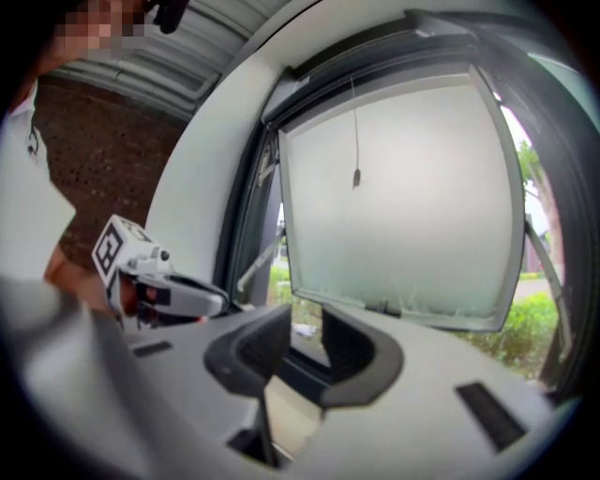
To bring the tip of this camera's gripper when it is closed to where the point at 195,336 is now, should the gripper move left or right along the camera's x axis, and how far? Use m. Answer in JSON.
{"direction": "left", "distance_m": 0.037}

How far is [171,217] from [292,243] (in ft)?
1.525

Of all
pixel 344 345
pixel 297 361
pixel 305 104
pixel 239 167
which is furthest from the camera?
pixel 239 167

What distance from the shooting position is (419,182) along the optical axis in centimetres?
31.4

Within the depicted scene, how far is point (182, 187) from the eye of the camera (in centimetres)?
35.9

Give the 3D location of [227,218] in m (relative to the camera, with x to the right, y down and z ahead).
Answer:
(-0.268, -0.062, 0.466)

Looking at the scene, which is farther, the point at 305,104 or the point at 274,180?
the point at 274,180

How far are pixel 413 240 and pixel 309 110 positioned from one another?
1.912ft

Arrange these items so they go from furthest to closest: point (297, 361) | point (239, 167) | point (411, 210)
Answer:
1. point (239, 167)
2. point (411, 210)
3. point (297, 361)

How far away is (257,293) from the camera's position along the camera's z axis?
562mm

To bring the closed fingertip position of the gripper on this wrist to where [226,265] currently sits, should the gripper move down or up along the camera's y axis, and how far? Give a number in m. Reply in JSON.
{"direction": "down", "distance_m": 0.048}

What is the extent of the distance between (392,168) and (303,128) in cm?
41.4

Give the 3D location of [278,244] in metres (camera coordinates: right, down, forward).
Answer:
(-0.101, 0.035, 0.597)

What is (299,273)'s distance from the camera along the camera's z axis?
65.5cm

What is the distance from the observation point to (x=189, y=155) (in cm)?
36.4

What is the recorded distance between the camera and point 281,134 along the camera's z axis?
1.865 feet

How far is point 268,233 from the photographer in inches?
23.46

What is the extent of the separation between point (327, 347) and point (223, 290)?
17.83 inches

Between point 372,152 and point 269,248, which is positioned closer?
point 372,152

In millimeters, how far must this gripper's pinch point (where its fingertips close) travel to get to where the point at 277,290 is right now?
2303

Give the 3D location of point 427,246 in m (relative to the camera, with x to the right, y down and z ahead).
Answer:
(0.354, 0.028, 0.320)

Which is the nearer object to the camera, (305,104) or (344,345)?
(344,345)

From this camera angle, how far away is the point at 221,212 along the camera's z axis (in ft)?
1.550

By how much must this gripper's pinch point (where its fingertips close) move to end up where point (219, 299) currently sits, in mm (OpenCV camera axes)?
(-84, 17, 28)

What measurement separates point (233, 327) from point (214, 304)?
94 millimetres

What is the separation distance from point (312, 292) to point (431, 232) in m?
0.501

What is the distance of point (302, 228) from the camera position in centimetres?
61.4
